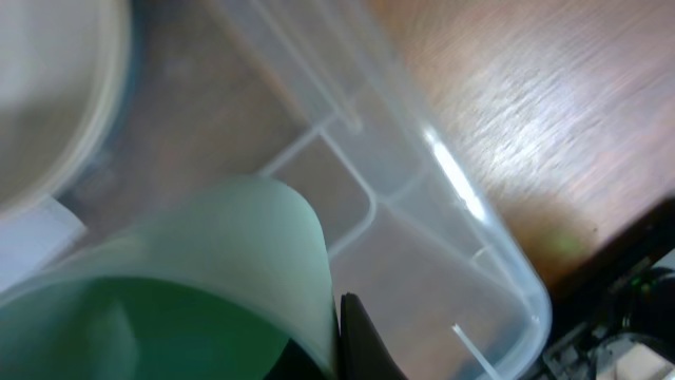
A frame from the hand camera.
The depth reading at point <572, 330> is 28.8 centimetres.
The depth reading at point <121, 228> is 21.1 centimetres.
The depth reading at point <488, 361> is 31.3 centimetres.
